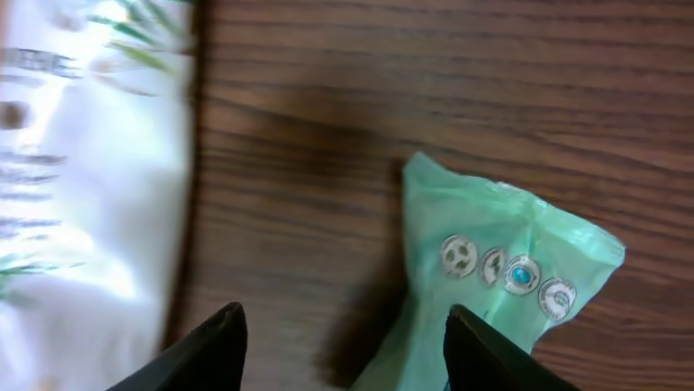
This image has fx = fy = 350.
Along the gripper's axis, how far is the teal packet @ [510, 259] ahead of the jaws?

39 millimeters from the fingertips.

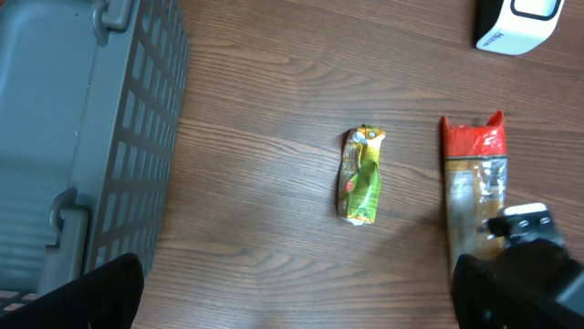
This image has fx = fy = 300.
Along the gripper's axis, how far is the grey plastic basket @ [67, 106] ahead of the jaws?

321 millimeters from the fingertips.

